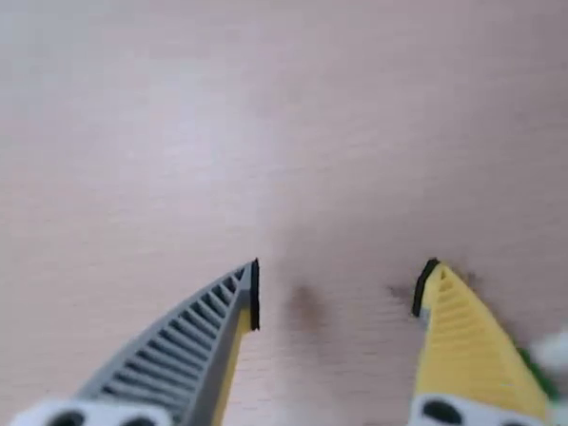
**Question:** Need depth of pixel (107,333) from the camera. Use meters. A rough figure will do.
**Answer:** It's roughly 0.16 m from the lens.

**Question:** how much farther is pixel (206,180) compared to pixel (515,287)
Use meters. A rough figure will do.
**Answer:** Close to 0.03 m.

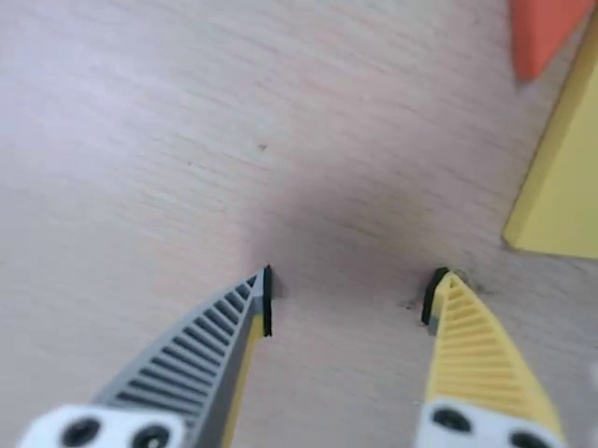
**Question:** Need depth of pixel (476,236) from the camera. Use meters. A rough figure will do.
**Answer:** It's roughly 0.11 m from the lens.

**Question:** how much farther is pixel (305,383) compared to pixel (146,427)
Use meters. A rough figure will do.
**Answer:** Close to 0.07 m.

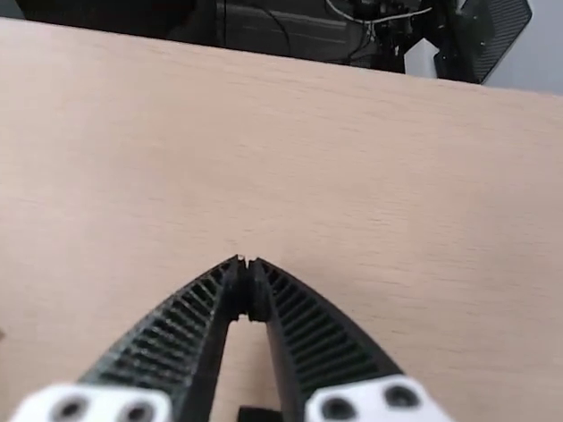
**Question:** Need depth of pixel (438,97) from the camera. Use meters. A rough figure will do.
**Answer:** It's roughly 0.19 m from the lens.

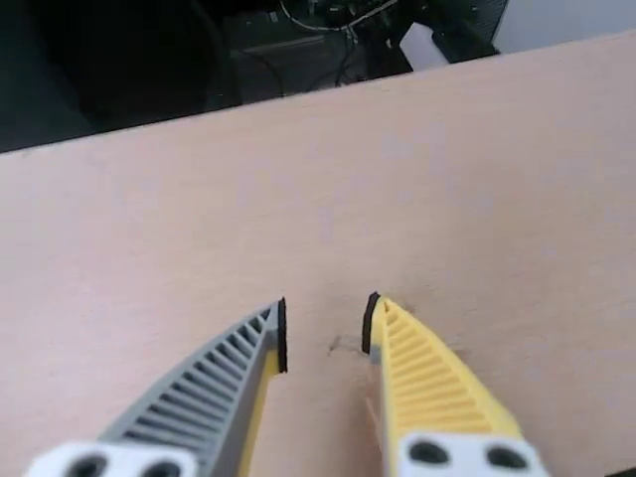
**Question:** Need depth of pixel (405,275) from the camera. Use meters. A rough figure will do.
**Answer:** It's roughly 0.17 m from the lens.

